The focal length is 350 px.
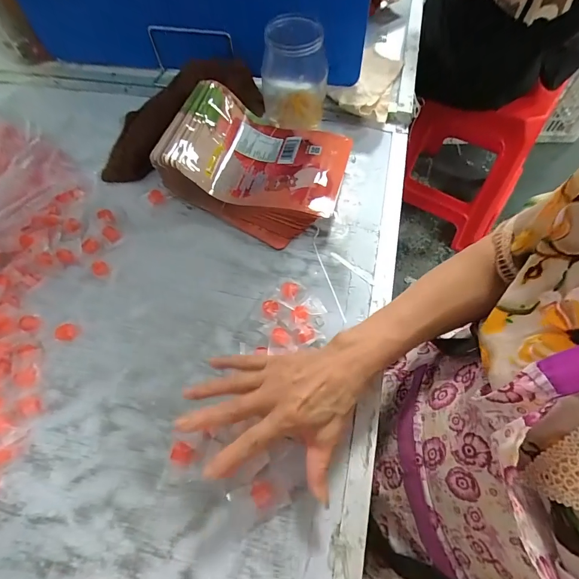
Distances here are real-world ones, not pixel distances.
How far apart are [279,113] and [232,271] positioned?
0.296 m

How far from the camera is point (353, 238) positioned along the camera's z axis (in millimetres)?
482

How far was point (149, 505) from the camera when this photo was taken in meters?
0.344

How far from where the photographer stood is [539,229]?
0.892 ft

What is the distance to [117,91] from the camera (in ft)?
2.064

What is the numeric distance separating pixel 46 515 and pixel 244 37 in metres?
0.735

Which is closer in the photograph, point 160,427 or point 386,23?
point 160,427

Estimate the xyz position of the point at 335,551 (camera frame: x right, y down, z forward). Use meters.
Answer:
(0.043, 0.240, 0.319)

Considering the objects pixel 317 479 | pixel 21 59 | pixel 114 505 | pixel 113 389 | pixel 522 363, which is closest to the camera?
pixel 522 363

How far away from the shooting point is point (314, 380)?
32.5 centimetres

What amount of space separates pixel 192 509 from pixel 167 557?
4.2 cm

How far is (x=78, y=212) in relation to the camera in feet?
1.681

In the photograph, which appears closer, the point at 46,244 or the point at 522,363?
the point at 522,363

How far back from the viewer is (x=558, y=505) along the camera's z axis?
0.211 meters

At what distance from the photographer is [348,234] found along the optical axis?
485 mm

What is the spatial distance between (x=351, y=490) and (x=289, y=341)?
6.33 inches

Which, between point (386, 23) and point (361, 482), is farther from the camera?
point (386, 23)

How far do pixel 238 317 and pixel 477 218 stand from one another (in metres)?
0.939

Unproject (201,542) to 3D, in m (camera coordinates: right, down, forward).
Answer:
(-0.083, 0.238, 0.328)

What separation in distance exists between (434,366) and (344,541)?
19.7 cm

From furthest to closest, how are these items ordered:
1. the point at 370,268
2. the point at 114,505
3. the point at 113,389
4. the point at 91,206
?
1. the point at 91,206
2. the point at 370,268
3. the point at 113,389
4. the point at 114,505

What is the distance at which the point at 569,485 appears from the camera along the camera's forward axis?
207mm

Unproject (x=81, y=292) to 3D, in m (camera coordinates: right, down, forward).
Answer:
(-0.276, 0.004, 0.462)
